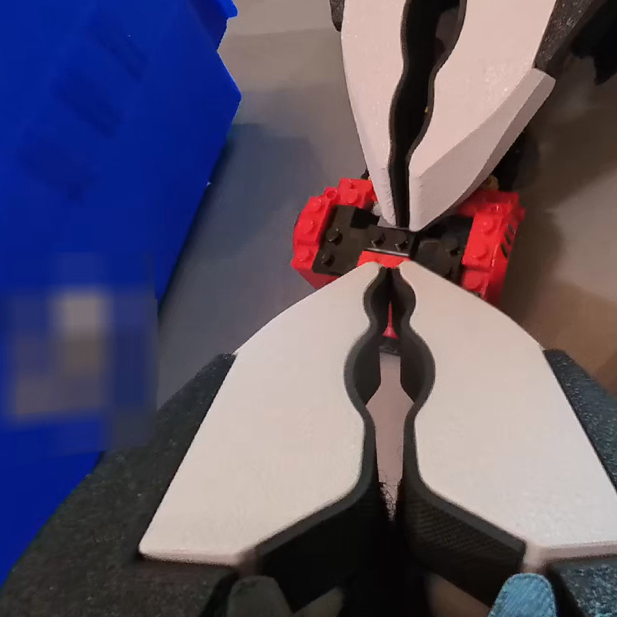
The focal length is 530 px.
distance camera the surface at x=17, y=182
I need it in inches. 6.1 in
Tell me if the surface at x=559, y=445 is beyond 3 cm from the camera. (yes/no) Yes
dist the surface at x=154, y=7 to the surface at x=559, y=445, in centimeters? 18.7 cm
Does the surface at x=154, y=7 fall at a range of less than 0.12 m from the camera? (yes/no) No
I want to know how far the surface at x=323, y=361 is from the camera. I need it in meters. 0.095 m
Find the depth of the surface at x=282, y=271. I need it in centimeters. 20.3 cm
